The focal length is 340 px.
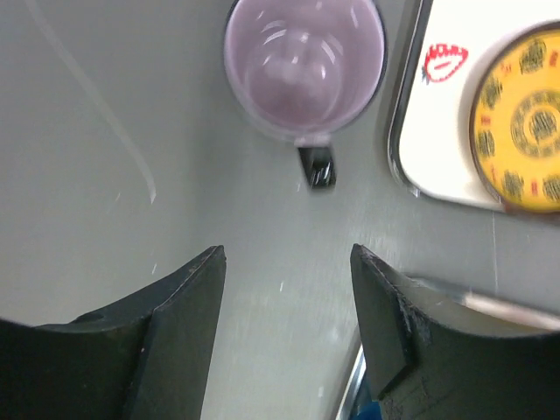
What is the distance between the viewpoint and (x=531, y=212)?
279 mm

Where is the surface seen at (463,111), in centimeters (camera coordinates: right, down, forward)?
(14.0, -7.7, 26.5)

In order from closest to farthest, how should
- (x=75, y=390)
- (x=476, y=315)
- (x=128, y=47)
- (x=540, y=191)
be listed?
1. (x=75, y=390)
2. (x=476, y=315)
3. (x=128, y=47)
4. (x=540, y=191)

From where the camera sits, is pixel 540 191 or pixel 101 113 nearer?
pixel 101 113

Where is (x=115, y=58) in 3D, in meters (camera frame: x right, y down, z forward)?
(-0.126, -0.113, 0.251)

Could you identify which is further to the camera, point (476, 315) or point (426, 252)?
point (426, 252)

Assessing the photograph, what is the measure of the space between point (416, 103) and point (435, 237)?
0.367ft

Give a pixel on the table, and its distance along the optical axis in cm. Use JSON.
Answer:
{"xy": [104, 176], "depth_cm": 26.3}

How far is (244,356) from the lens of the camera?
294 millimetres

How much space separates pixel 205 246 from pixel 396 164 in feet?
0.545

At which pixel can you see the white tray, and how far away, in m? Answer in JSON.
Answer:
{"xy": [433, 139], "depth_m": 0.267}

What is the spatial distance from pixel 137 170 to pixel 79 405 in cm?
23.4

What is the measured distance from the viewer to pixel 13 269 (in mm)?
269

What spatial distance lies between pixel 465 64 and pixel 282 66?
14.1cm

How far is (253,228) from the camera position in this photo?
277 mm

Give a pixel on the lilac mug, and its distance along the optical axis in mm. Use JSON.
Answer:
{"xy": [304, 70], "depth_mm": 262}

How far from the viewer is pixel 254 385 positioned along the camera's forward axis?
0.299 m

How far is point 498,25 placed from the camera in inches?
10.11

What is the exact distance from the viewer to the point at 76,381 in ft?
0.176

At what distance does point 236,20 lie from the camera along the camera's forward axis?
0.575 feet
